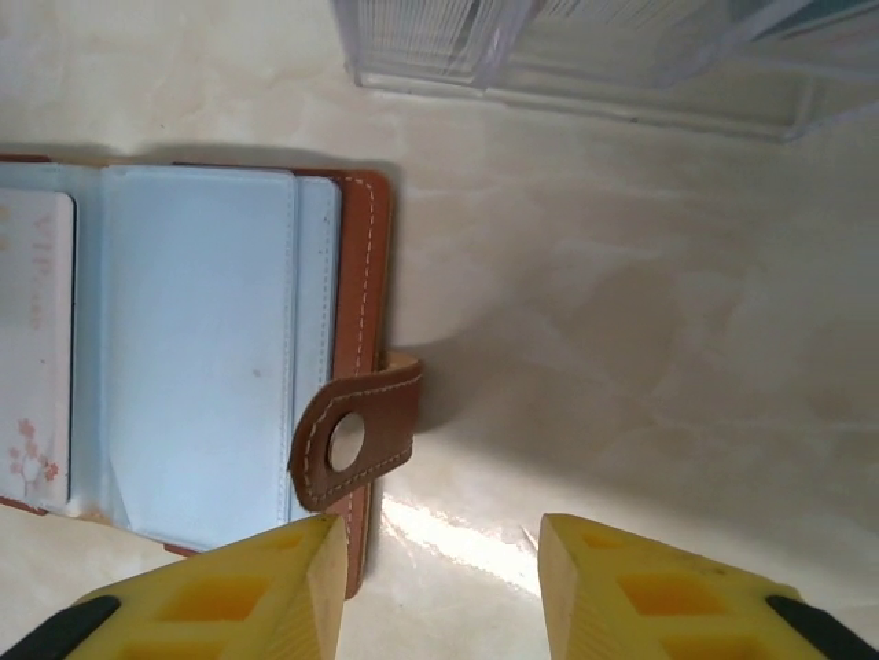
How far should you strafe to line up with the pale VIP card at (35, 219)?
10.9 centimeters left
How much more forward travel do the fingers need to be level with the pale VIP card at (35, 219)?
roughly 7.4 centimeters
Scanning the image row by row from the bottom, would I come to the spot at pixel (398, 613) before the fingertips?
yes
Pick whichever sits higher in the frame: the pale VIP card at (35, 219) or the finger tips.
the pale VIP card at (35, 219)
